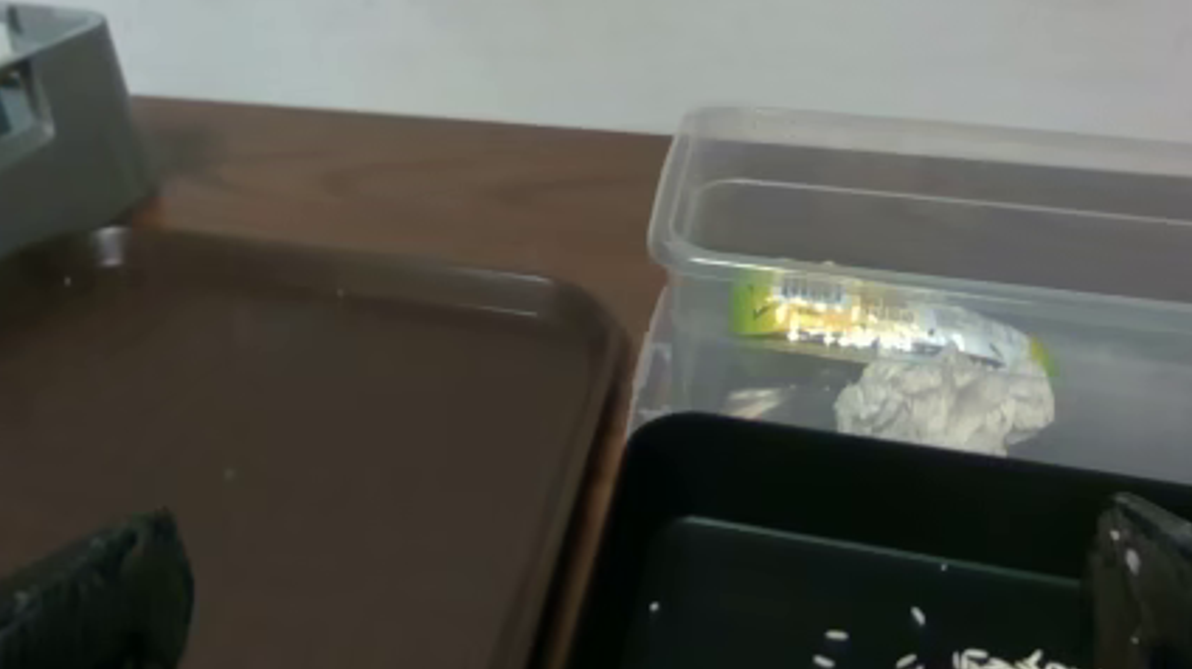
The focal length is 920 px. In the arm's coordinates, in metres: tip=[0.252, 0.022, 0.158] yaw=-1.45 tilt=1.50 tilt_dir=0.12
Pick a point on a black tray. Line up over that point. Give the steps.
Black tray: pixel (791, 532)
Going straight down, the gripper lands: below the image
Offset right in the image ≈ 0.061 m
Offset up in the image ≈ 0.167 m
Image right, in the arm's axes = (cos(yaw), sin(yaw)) = (cos(-1.45), sin(-1.45)) = (0.121, -0.993)
Image up, in the arm's axes = (-sin(yaw), cos(yaw)) = (0.993, 0.121)
Move = offset right × image right + offset up × image up = 0.061 × (0.121, -0.993) + 0.167 × (0.993, 0.121) = (0.173, -0.040) m
Target = tip + move = (0.252, 0.022) + (0.173, -0.040) = (0.425, -0.018) m
Length of the move = √(0.173² + (-0.040)²) = 0.178 m
Lined up already (within 0.02 m)? 0.178 ≥ 0.02, so no
